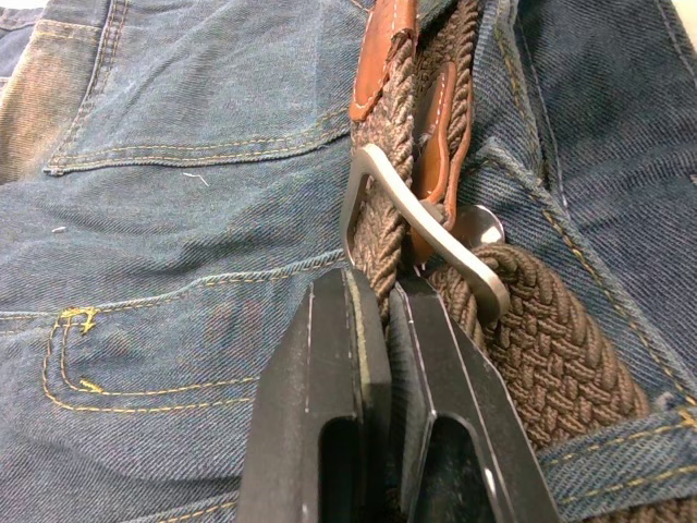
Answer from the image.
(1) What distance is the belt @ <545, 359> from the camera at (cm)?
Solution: about 7.6 centimetres
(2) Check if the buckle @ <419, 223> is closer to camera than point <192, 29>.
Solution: yes
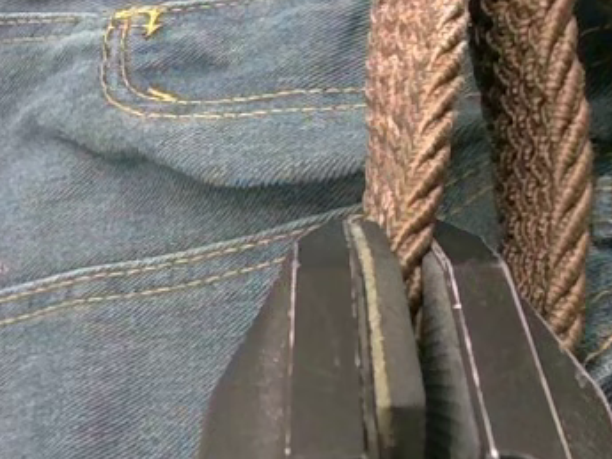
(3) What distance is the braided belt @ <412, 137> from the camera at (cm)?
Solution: about 8.4 centimetres
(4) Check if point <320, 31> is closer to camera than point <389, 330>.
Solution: no
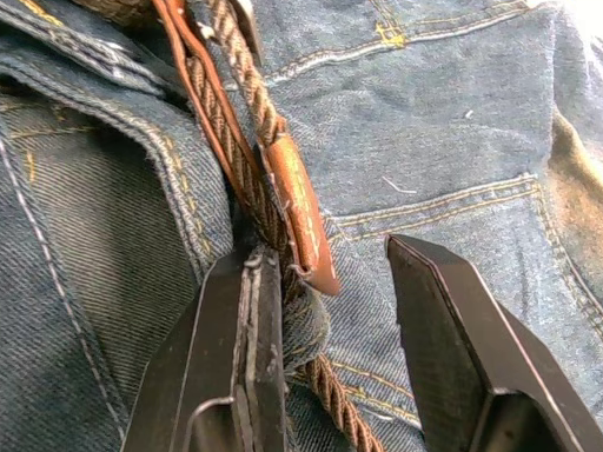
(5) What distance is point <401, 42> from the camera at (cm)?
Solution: about 22.9 centimetres
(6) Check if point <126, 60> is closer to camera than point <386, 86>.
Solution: yes
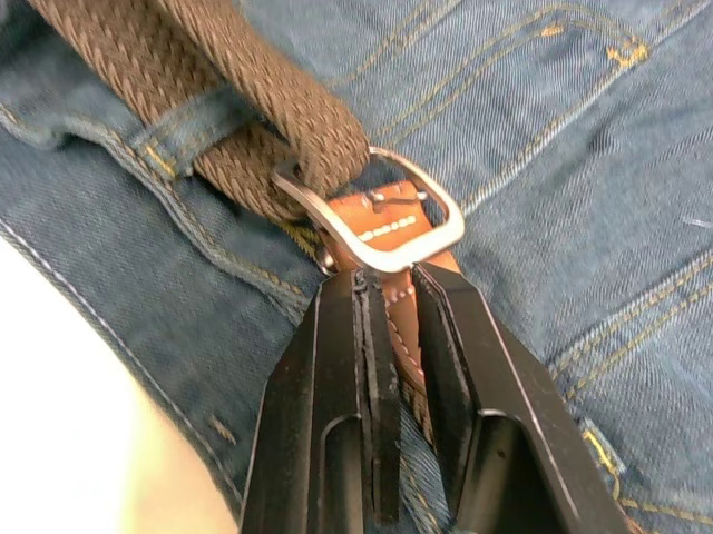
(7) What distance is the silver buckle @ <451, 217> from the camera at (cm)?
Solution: about 11.4 centimetres
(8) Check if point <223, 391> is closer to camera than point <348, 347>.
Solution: no
